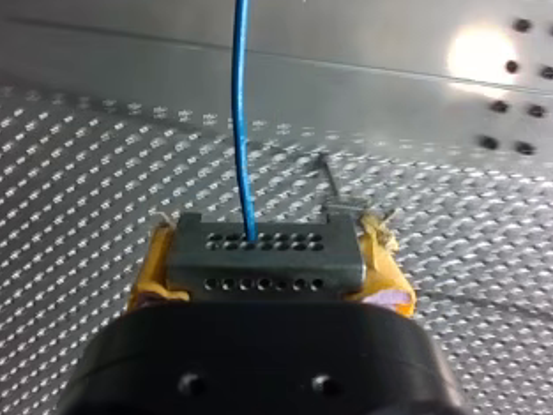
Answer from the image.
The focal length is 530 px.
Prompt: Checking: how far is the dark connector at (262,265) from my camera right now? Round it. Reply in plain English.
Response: Close to 4 in.

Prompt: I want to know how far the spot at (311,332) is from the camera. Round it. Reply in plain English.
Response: Around 3 in.

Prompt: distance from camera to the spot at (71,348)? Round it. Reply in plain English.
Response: It's about 20 in away.

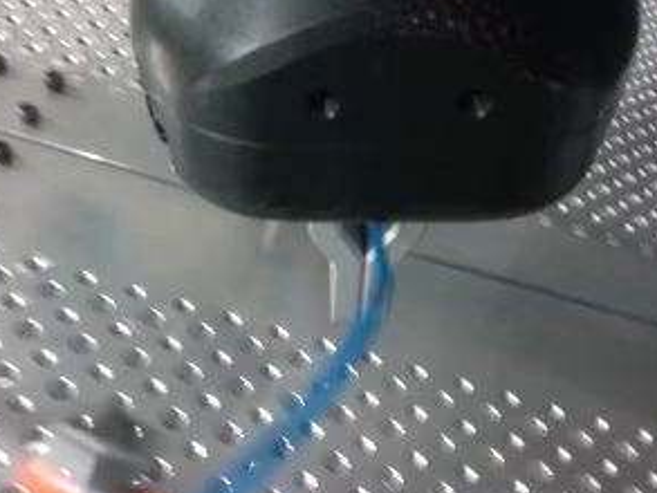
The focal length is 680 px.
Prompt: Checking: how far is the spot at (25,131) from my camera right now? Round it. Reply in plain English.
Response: Close to 13 in.

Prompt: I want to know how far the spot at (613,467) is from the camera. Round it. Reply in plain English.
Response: Around 11 in.

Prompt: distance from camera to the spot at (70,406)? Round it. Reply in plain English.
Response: It's about 9 in away.

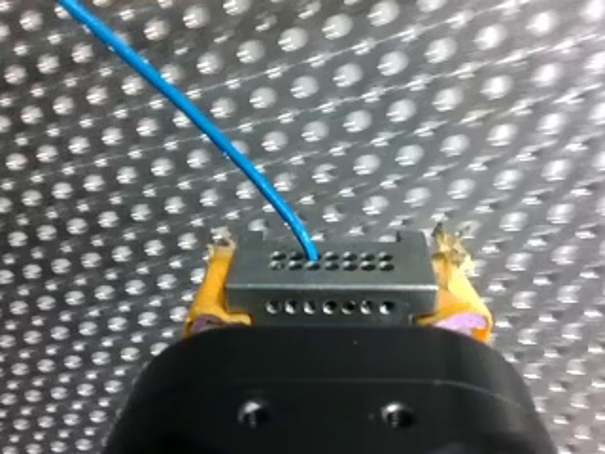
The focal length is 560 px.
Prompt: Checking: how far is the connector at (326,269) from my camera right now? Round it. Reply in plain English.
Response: Close to 5 in.

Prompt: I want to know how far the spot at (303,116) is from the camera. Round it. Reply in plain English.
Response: Around 10 in.

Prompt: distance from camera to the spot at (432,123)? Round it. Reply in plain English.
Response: It's about 10 in away.

